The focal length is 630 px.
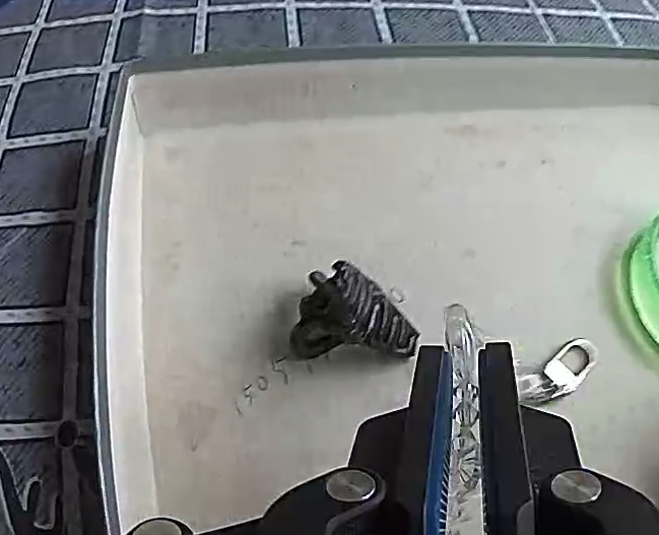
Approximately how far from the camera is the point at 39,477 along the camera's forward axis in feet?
0.537

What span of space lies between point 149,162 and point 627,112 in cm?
20.6

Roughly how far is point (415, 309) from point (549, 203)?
0.233ft

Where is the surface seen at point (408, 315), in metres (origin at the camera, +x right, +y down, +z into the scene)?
(0.025, 0.015, 0.196)

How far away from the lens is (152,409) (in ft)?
0.577

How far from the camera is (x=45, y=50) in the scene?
0.856ft

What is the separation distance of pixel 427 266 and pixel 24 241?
5.62 inches

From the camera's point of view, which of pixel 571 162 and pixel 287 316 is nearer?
pixel 287 316

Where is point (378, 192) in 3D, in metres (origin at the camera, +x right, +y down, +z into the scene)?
(0.017, -0.027, 0.221)

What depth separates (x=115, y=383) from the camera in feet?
0.505

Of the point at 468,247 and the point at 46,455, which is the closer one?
the point at 46,455

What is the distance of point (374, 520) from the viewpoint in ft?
0.263

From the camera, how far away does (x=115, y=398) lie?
0.151m

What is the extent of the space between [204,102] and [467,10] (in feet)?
0.497

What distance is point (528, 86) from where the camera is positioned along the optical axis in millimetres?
240

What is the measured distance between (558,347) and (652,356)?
3.4cm

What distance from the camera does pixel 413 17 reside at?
11.27 inches

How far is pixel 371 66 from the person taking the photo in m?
0.223

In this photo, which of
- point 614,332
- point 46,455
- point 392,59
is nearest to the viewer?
point 46,455

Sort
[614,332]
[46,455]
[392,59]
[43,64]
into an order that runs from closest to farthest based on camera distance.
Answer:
[46,455] < [614,332] < [392,59] < [43,64]

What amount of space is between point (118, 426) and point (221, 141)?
0.390ft

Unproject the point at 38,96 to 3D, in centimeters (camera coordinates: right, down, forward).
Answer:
(-13.0, -6.8, 24.5)
